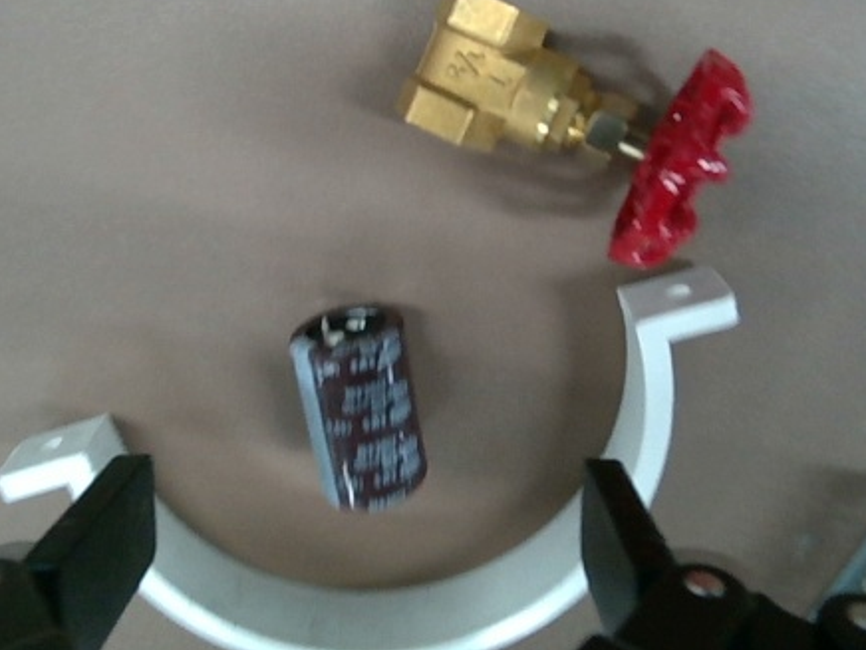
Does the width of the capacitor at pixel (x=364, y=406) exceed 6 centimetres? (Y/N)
N

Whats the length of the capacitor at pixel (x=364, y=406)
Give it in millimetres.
around 54 millimetres

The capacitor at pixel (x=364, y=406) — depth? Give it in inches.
7.9 inches, roughly.

